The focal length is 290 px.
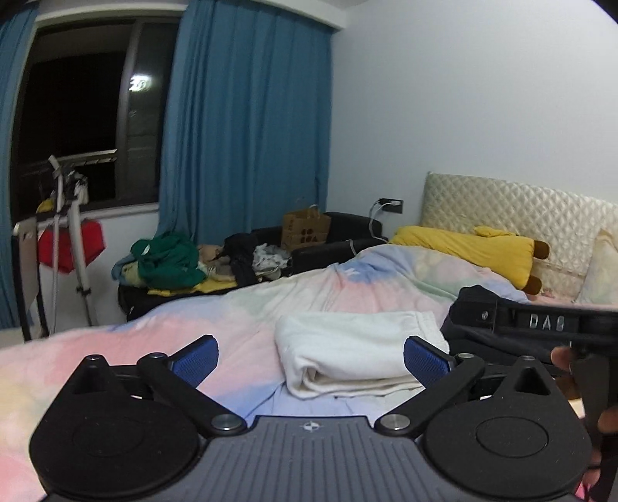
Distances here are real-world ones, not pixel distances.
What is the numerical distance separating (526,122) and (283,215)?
1945 mm

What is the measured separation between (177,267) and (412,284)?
47.37 inches

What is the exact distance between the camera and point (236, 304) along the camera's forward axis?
84.7 centimetres

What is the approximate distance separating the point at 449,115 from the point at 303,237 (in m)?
1.391

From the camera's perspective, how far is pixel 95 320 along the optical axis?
44.34 inches

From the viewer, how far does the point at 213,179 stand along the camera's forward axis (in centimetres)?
193.3

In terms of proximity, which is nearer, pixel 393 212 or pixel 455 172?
pixel 455 172

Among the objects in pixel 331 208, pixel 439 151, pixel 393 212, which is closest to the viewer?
pixel 439 151

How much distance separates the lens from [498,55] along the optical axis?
1131mm

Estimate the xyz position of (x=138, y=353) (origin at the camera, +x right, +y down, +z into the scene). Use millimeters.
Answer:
(-404, 192, 569)

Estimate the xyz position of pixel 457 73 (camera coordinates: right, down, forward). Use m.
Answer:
(0.944, -1.284, 1.400)

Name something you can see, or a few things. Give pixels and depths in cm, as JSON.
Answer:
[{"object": "yellow plush pillow", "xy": [475, 251], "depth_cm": 125.6}, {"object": "folded white garment", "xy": [355, 347], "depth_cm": 54.8}, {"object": "quilted headboard", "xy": [521, 208], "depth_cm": 122.6}, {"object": "pastel bedspread", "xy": [154, 340], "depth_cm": 61.9}]

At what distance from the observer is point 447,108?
1.540 meters

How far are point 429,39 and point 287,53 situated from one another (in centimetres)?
117.2

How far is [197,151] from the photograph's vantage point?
70.35 inches

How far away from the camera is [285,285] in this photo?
0.994m

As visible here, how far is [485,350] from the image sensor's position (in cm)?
55.0

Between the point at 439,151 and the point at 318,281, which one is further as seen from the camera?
the point at 439,151
